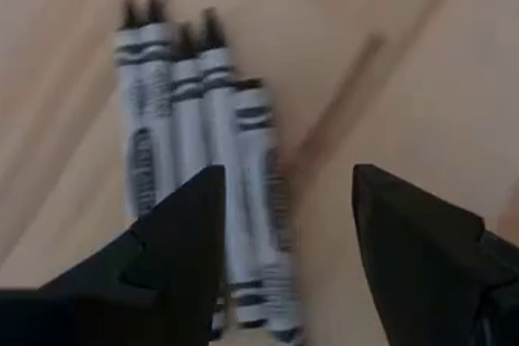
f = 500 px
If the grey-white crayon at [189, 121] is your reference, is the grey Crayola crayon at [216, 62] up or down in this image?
up
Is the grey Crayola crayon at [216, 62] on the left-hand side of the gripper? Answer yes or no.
yes
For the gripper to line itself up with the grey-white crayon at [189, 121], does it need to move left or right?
left
